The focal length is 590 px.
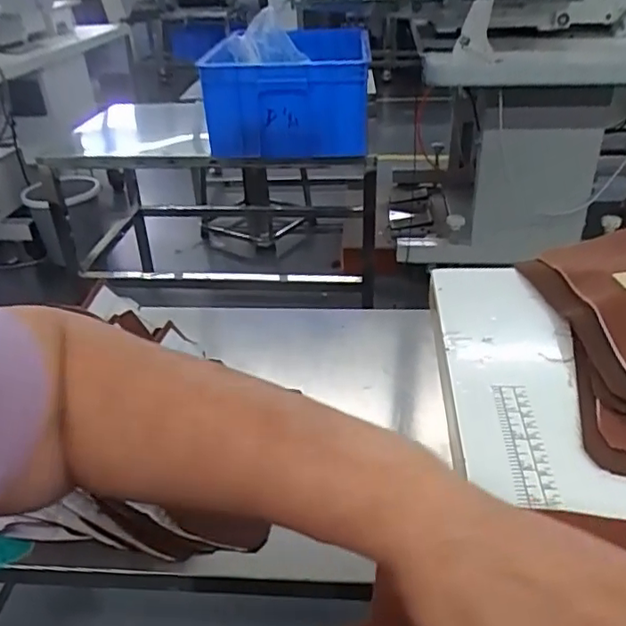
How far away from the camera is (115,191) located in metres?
2.742

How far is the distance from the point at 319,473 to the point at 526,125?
67.35 inches

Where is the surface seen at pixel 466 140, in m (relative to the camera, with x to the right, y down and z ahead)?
(0.613, -0.691, 2.371)

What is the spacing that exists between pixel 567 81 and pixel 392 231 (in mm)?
756

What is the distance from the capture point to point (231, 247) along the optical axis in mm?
2445

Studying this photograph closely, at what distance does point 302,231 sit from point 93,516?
1.689m

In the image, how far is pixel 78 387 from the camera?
28.9 cm

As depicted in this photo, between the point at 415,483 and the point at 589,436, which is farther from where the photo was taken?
the point at 589,436

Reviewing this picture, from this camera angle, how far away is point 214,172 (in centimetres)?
256.2

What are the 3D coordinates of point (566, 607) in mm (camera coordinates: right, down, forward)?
(90, 104, 210)

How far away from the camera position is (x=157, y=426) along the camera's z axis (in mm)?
287

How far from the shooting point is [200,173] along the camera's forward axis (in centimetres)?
257.3

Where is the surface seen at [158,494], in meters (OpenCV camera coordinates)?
(-0.079, 0.092, 0.303)

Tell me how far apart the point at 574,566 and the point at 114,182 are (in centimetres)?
275.1

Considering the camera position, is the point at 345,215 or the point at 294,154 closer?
the point at 294,154

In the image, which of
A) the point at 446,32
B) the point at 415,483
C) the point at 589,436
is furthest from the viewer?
the point at 446,32

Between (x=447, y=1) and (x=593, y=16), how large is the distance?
17.84 inches

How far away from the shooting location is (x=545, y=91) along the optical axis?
1599mm

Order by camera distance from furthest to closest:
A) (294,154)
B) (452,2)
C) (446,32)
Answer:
(446,32)
(452,2)
(294,154)

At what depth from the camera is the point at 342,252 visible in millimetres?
2146

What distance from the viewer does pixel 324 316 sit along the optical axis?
100.3 centimetres

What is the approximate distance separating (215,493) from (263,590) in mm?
361

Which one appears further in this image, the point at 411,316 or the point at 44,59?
the point at 44,59
